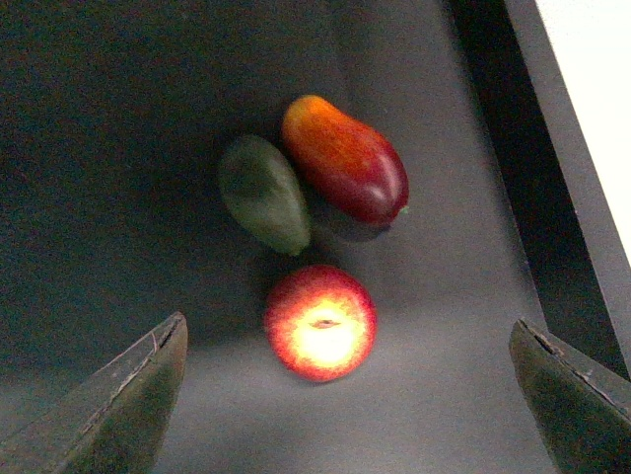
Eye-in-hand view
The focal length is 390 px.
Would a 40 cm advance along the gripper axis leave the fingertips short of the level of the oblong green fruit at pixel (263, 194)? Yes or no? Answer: no
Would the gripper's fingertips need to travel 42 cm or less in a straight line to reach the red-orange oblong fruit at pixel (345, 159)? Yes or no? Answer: yes
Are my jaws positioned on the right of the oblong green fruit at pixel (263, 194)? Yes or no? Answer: yes
